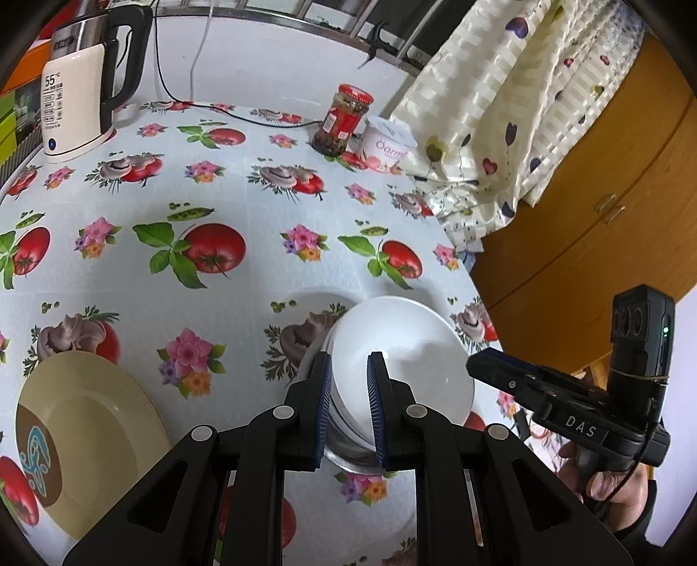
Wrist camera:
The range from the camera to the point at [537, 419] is 11 centimetres.
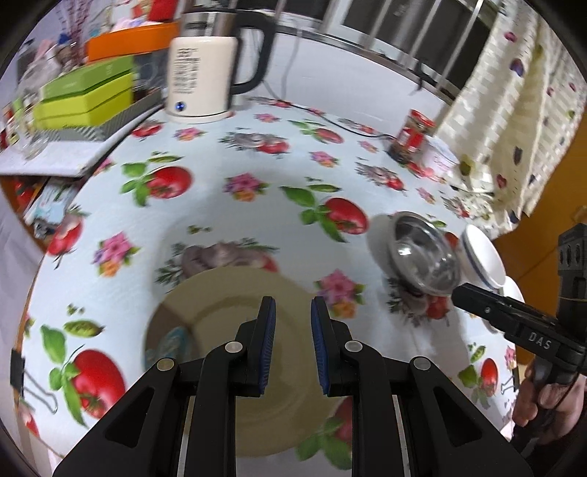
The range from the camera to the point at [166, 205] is 23 centimetres.
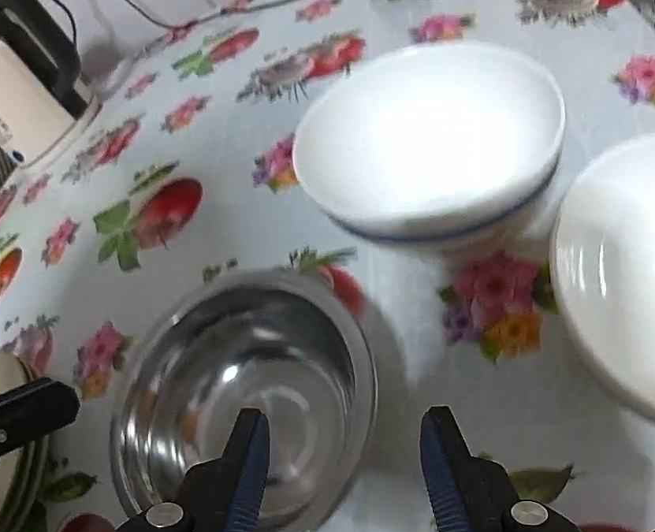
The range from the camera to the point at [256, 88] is 40 centimetres.
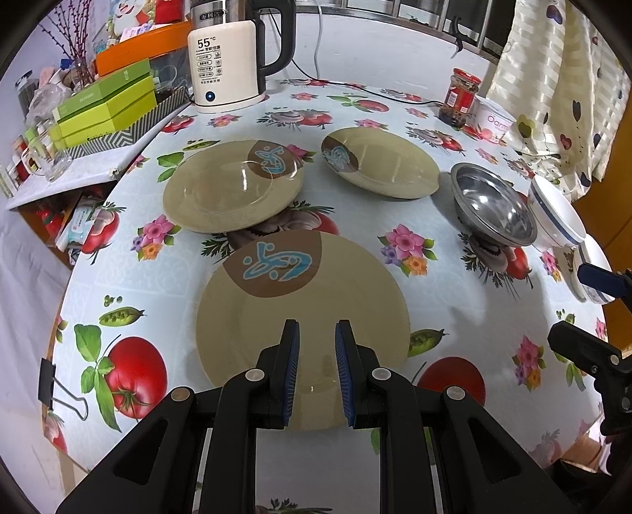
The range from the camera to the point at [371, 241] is 22 centimetres.
